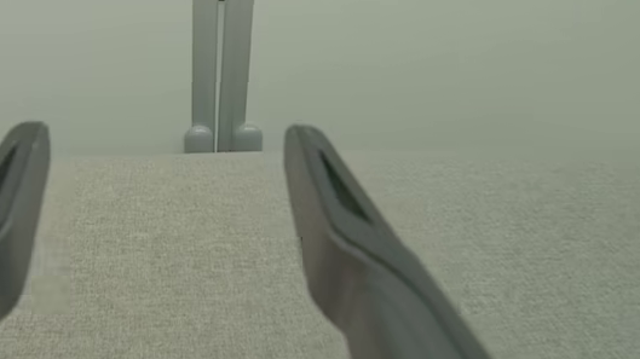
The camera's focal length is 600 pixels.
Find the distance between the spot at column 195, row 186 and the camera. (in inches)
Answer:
Looks like 16.7 in.
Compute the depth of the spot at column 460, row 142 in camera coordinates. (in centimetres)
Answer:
That's 94.0 cm.
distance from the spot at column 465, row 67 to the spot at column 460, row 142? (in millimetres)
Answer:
Just about 116 mm.
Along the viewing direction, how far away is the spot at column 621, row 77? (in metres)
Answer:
I'd say 0.966 m.
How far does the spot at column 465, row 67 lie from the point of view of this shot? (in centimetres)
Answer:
Roughly 88.0 cm from the viewpoint.
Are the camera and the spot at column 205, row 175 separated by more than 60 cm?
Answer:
nope
